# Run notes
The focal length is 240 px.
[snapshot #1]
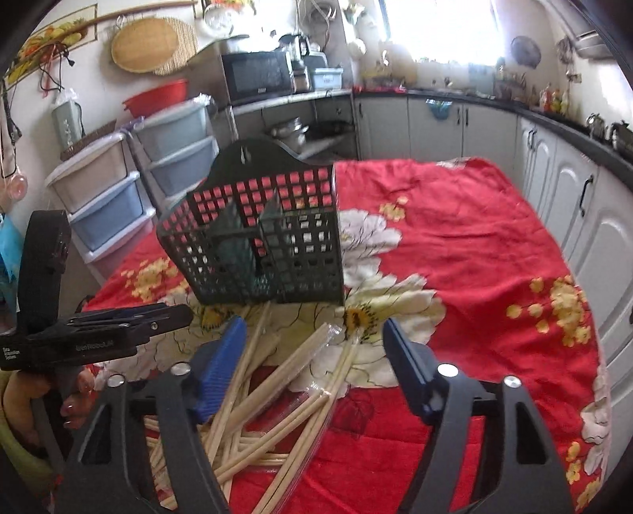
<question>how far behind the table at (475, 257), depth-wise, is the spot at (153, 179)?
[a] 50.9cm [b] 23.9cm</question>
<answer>a</answer>
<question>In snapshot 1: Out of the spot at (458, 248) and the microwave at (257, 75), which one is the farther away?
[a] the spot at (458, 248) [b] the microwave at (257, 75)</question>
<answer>b</answer>
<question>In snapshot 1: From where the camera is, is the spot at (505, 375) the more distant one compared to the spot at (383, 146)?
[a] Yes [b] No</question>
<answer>b</answer>
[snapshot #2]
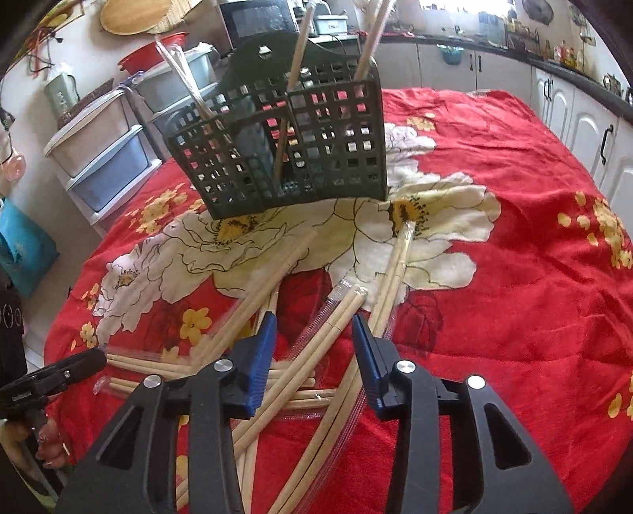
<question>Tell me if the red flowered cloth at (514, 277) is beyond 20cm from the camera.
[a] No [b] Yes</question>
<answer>a</answer>
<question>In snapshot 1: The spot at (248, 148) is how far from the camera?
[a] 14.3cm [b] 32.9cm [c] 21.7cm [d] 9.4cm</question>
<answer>c</answer>
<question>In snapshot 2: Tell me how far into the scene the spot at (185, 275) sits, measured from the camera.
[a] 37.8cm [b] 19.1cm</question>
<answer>b</answer>
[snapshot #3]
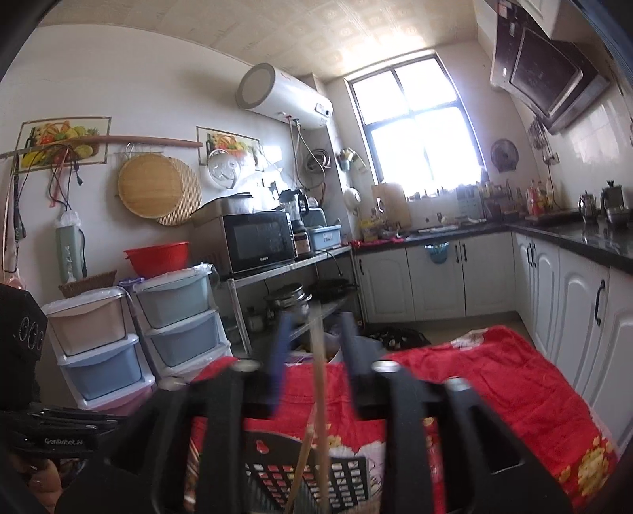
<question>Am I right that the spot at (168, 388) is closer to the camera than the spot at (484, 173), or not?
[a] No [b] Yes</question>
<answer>b</answer>
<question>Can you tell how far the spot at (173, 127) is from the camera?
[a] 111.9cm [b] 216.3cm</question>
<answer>a</answer>
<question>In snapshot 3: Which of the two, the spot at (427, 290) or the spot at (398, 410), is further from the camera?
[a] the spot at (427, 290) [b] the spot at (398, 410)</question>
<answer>a</answer>
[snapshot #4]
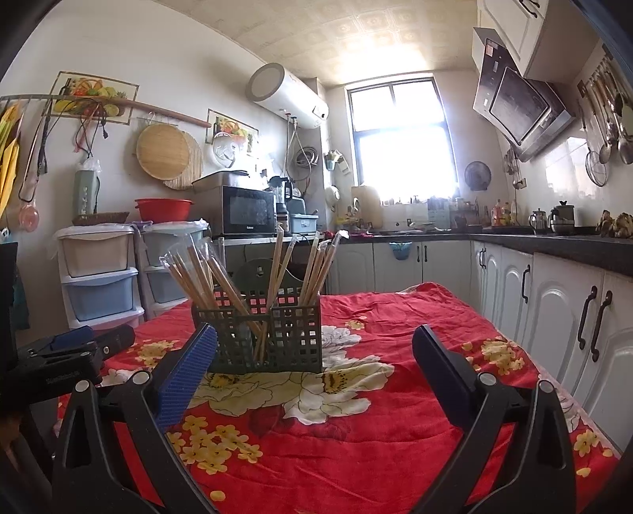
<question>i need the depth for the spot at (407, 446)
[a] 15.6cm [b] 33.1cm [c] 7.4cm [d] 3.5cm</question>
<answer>a</answer>
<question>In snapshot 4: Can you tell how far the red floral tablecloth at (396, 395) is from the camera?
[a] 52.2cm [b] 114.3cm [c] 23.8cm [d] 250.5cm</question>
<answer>c</answer>
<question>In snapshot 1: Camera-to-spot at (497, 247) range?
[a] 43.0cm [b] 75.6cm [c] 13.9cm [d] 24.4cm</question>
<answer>d</answer>
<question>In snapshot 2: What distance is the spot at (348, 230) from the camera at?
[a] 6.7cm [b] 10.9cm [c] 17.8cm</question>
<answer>c</answer>
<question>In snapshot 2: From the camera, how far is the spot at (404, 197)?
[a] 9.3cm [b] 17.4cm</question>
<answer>b</answer>
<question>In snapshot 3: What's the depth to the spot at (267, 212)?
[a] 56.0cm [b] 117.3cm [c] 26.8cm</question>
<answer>b</answer>
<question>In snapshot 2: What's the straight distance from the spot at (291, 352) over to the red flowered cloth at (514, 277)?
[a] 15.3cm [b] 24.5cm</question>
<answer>a</answer>
